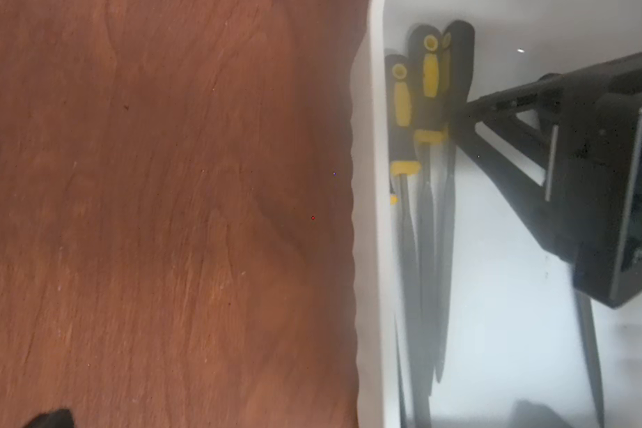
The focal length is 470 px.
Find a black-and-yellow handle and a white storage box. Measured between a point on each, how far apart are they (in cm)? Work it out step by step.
Black-and-yellow handle: pixel (397, 66), depth ≈ 26.8 cm
White storage box: pixel (559, 11), depth ≈ 26.7 cm
Gap across the image ≈ 9.7 cm
Depth gap = 26.8 − 26.7 = 0.1 cm
Total distance = √(gap across the image² + depth gap²) = √(9.7² + 0.1²) = 9.7 cm
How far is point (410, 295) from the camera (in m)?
0.24
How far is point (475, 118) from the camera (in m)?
0.23
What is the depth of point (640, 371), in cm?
23.9
